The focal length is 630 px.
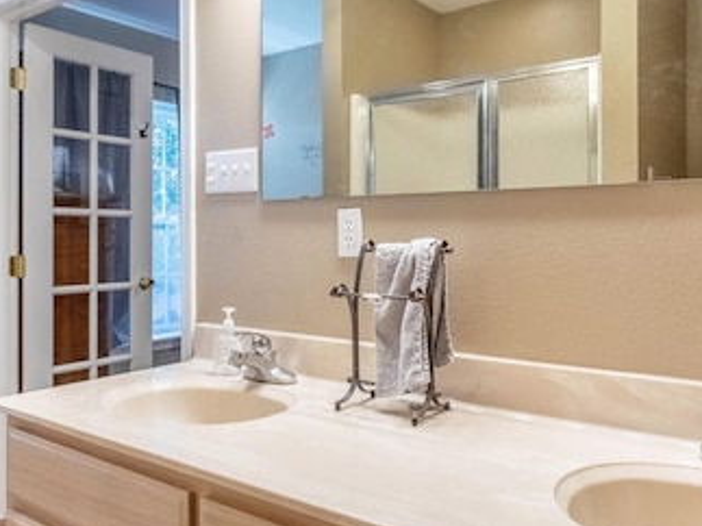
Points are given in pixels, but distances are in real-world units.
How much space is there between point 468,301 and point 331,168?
0.47m

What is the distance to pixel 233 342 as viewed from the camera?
154 centimetres

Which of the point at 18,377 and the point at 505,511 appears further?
the point at 18,377

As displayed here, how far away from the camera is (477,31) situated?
1250 mm

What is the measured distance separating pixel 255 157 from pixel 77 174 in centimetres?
154

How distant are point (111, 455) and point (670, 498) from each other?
2.96ft

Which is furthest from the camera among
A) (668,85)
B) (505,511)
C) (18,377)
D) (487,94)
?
(18,377)

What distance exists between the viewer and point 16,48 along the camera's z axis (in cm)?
256

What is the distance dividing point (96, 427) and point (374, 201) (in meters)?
0.72

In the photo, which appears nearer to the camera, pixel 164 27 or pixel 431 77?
pixel 431 77

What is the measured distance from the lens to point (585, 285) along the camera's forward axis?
113 cm

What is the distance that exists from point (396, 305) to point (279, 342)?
45 centimetres

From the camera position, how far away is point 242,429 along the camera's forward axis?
1137 millimetres

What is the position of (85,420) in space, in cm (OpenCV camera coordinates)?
(-48, 28, 120)

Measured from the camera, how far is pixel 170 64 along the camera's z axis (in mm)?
3828

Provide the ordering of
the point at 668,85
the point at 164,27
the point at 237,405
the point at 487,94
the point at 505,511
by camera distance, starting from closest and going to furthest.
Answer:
the point at 505,511 < the point at 668,85 < the point at 487,94 < the point at 237,405 < the point at 164,27

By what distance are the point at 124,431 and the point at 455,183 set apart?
2.54 feet

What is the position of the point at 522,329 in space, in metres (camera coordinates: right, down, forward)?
(0.33, 0.12, 1.21)

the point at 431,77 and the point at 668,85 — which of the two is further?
the point at 431,77

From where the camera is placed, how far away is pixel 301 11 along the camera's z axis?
5.03 ft

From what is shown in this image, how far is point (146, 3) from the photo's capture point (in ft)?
10.6

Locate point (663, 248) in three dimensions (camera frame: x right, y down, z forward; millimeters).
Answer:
(532, -26, 1052)

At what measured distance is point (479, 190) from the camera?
1261 mm
